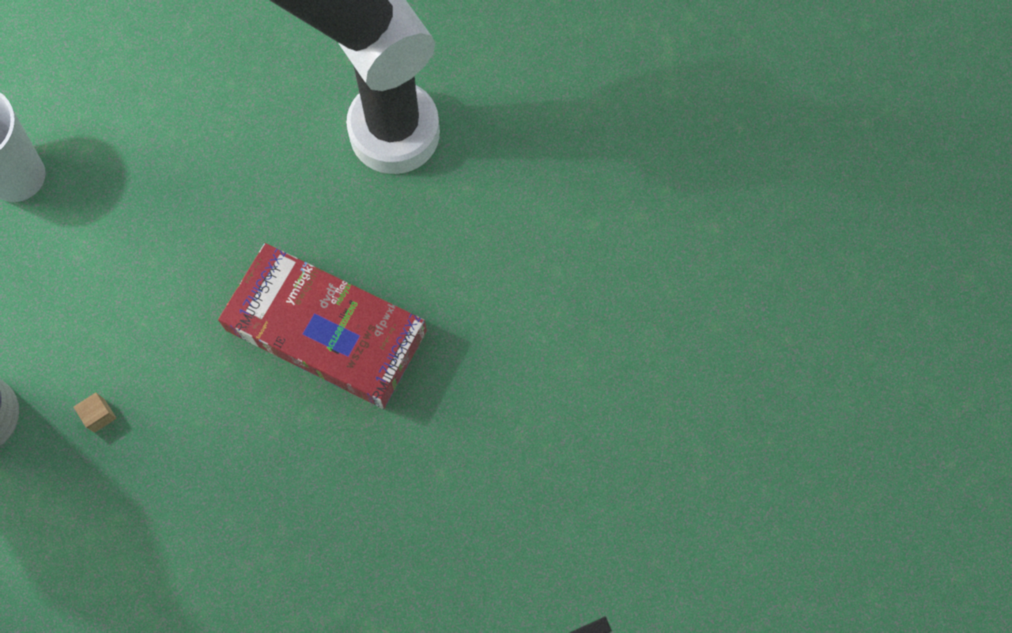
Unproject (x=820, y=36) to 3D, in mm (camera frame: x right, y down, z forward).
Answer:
(329, -292, 1182)

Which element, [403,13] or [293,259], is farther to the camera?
[293,259]

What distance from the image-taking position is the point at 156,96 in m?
1.146

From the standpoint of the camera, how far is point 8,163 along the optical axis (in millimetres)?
1033

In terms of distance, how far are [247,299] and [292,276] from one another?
0.047 metres

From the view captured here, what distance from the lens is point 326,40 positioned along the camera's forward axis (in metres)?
1.170

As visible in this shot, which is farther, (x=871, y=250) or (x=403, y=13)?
(x=871, y=250)

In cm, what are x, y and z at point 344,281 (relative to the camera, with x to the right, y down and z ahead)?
(-15.0, -3.3, 105.1)

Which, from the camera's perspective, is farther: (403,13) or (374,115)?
(374,115)

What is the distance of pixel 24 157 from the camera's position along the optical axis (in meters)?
1.053

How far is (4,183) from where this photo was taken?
1059mm

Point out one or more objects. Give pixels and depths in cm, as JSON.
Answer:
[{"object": "cube", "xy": [95, 412], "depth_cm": 102.1}]

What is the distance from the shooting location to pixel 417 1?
1186 mm

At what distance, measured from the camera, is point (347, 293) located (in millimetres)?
1047

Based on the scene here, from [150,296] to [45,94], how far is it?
0.250 meters

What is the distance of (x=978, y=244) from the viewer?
1.113 metres

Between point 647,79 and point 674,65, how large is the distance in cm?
3.3

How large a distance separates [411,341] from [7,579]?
41.2 centimetres
